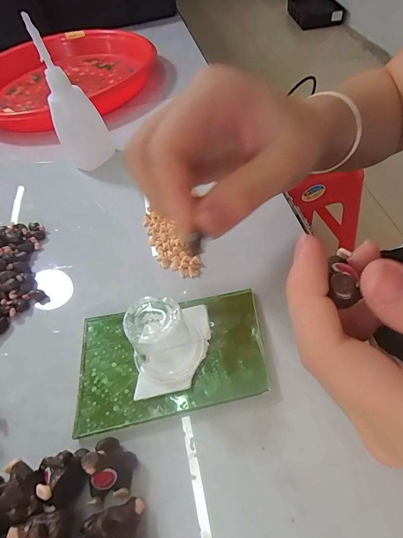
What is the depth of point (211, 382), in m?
0.180
